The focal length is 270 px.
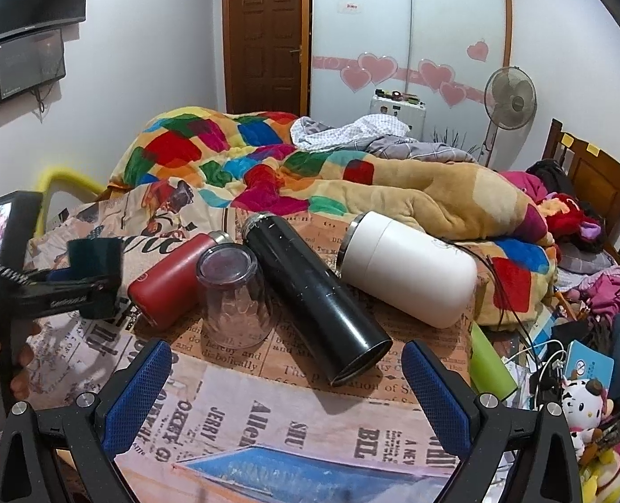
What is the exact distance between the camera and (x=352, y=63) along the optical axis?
1.643m

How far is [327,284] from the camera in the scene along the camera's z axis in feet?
0.775

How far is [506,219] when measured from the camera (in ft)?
1.711

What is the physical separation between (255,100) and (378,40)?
1.425 metres

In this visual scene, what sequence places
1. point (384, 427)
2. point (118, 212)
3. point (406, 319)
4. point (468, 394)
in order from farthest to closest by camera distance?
point (118, 212), point (406, 319), point (384, 427), point (468, 394)

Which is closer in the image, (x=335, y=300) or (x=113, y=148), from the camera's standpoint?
(x=335, y=300)

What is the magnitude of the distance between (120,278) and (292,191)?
1.581 feet

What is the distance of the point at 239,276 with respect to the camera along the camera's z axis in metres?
0.213

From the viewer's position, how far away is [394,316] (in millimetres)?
285

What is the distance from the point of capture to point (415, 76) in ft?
5.256

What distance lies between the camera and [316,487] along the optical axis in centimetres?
15.5

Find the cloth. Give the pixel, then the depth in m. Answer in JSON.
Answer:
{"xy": [293, 420], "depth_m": 0.199}

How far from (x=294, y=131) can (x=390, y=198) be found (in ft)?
1.784

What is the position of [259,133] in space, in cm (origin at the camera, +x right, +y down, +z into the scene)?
(-17.3, -42.7, 91.7)

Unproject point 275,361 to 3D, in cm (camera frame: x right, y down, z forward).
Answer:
(-3.1, 10.2, 24.1)

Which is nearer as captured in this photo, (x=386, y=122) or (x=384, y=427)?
(x=384, y=427)

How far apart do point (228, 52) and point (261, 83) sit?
19.80 inches

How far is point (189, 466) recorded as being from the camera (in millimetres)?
156
